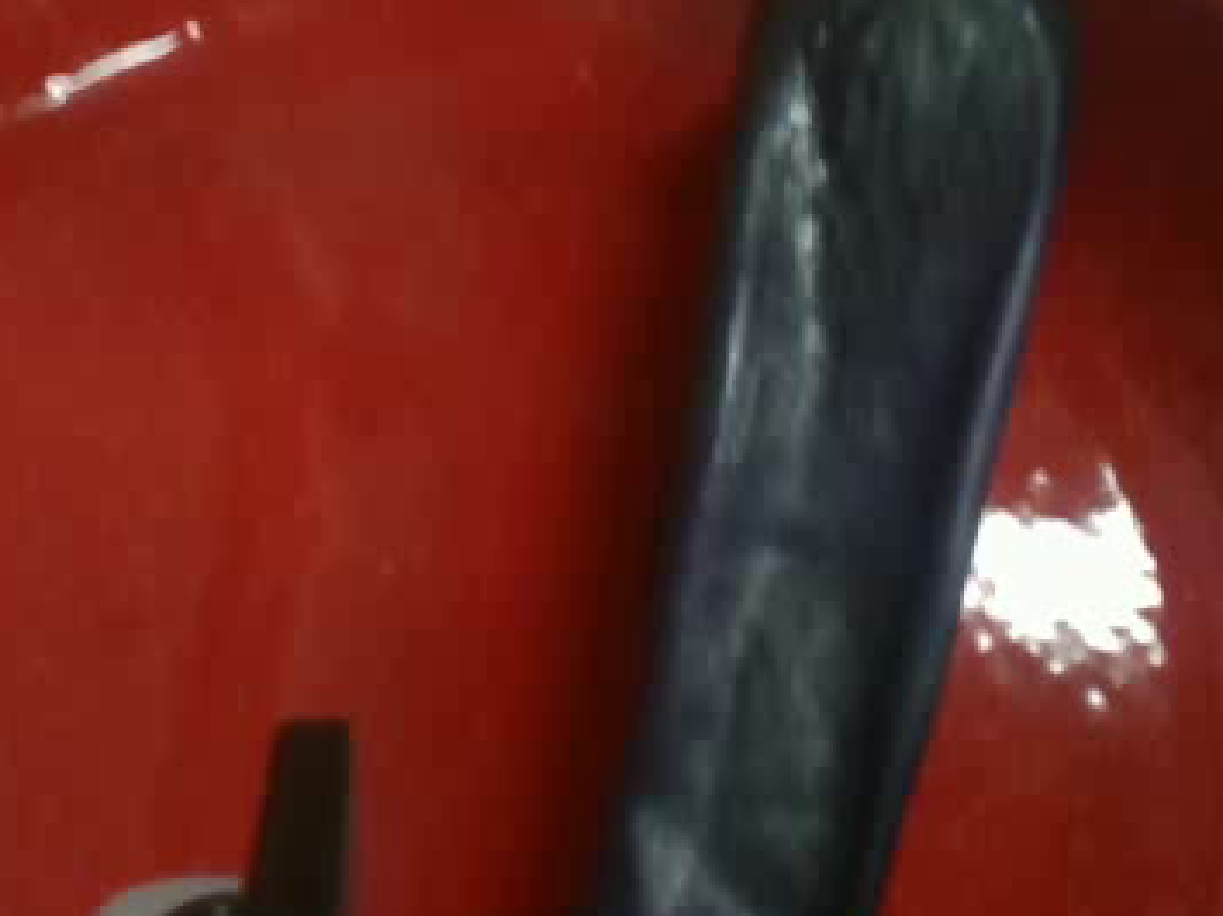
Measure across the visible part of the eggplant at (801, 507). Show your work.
Physical span ≈ 3.0 cm
Edges: (684, 484), (972, 541)
Span in the image = √((972 - 684)² + (541 - 484)²) = 294 px
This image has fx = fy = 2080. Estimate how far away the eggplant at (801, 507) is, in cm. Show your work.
Depth = focal length × physical span / span in the image = 2080 × 3.0 / 294 = 21.2 cm
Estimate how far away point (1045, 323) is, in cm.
25.7
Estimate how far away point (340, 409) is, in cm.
26.4
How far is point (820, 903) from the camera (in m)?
0.209
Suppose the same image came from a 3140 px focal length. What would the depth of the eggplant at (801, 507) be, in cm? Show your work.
Depth = focal length × physical span / span in the image = 3140 × 3.0 / 294 = 32.0 cm
